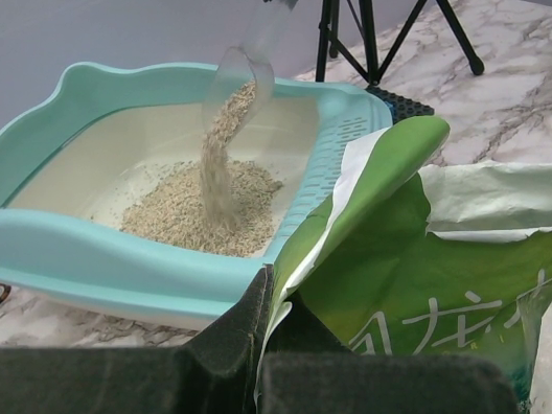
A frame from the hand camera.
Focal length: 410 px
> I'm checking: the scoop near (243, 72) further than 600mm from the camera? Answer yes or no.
no
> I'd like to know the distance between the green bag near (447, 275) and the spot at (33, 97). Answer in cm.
The 3D distance between the green bag near (447, 275) and the spot at (33, 97) comes to 64.2cm.
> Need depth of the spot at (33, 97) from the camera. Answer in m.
Looking through the camera, the spot at (33, 97) is about 0.612m away.
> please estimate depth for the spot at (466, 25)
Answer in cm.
The distance between the lens and the spot at (466, 25) is 74.8cm.
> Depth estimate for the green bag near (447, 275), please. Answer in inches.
The camera sees the green bag near (447, 275) at a depth of 6.5in.
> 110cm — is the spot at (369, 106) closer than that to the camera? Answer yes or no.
yes
